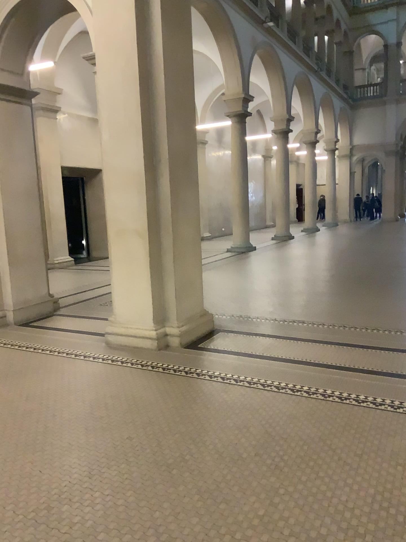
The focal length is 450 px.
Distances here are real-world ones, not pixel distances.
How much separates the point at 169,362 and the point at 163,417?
1118 millimetres

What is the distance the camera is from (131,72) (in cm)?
473

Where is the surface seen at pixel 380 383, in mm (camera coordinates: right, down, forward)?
(1459, 965, 3668)

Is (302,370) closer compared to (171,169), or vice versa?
(302,370)

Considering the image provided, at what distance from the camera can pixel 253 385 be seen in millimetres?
3754

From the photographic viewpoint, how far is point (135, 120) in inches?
187

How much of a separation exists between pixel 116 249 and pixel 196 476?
116 inches

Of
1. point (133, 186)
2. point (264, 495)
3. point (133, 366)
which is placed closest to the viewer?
point (264, 495)

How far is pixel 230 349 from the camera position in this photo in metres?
4.64

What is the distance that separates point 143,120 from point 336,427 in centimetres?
349

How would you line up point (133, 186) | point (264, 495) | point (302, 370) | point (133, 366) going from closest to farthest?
point (264, 495) → point (302, 370) → point (133, 366) → point (133, 186)

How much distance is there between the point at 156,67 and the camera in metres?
4.71

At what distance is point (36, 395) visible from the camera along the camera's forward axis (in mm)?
3703

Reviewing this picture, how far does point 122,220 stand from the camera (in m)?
4.88

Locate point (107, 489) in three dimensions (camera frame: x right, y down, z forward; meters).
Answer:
(-0.52, 1.22, 2.45)

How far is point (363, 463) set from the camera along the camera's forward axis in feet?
8.48

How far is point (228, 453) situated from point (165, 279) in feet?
7.99

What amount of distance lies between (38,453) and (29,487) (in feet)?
1.13

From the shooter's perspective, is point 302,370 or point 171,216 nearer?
point 302,370

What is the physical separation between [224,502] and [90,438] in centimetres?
108

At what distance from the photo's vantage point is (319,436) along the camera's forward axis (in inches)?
114

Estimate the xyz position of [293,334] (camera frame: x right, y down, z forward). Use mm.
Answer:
(994, 751, 4859)

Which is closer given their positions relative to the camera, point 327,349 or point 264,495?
point 264,495
